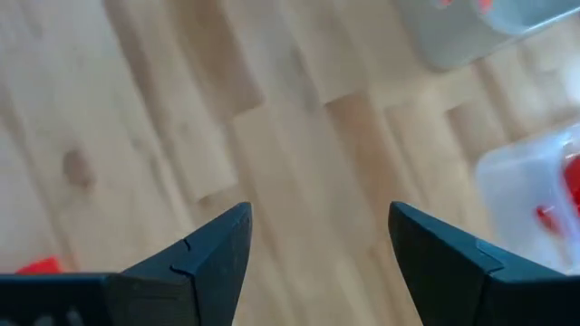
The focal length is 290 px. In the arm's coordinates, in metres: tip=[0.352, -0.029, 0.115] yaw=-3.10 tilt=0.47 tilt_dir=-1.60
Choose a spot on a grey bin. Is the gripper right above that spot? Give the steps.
Grey bin: at (458, 33)
Where the gripper would land: (303, 203)
Gap right in the image ≈ 0.101 m
Gap up in the image ≈ 0.115 m
Image right, in the arm's axes = (cos(yaw), sin(yaw)) = (cos(-3.10), sin(-3.10)) = (-0.999, -0.042)
Image up, in the arm's axes = (-sin(yaw), cos(yaw)) = (0.042, -0.999)
Move = gap right × image right + gap up × image up = 0.101 × (-0.999, -0.042) + 0.115 × (0.042, -0.999) = (-0.096, -0.119) m
Goal = tip + move = (0.352, -0.029) + (-0.096, -0.119) = (0.256, -0.148) m
Length of the move = √((-0.096)² + (-0.119)²) = 0.153 m
Lined up (within 0.02 m)? 0.153 ≥ 0.02, so no
